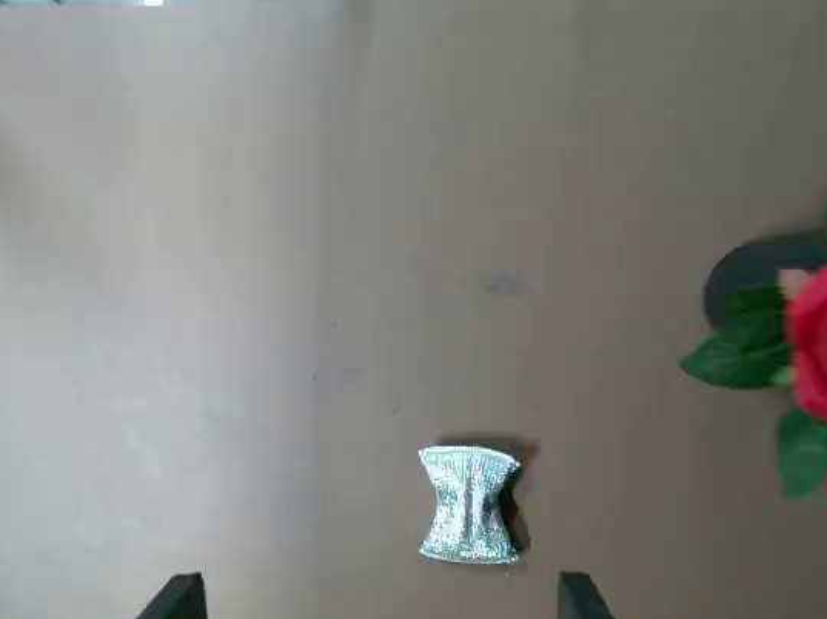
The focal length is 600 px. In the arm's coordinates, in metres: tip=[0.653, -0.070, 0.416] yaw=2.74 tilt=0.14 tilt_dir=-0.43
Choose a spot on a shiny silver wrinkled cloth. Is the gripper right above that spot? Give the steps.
Shiny silver wrinkled cloth: at (467, 533)
Going straight down, the gripper lands at: (473, 380)
Error right in the picture ≈ -0.005 m
Error up in the picture ≈ -0.145 m
Picture right, in the arm's axes = (cos(yaw), sin(yaw)) = (cos(2.74), sin(2.74)) = (-0.920, 0.391)
Picture up, in the arm's axes = (-sin(yaw), cos(yaw)) = (-0.391, -0.920)
Move = error right × picture right + error up × picture up = -0.005 × (-0.920, 0.391) + (-0.145) × (-0.391, -0.920) = (0.061, 0.131) m
Target = tip + move = (0.653, -0.070) + (0.061, 0.131) = (0.714, 0.061) m
Length of the move = √(0.061² + 0.131²) = 0.145 m
Lined up (within 0.02 m)? 0.145 ≥ 0.02, so no
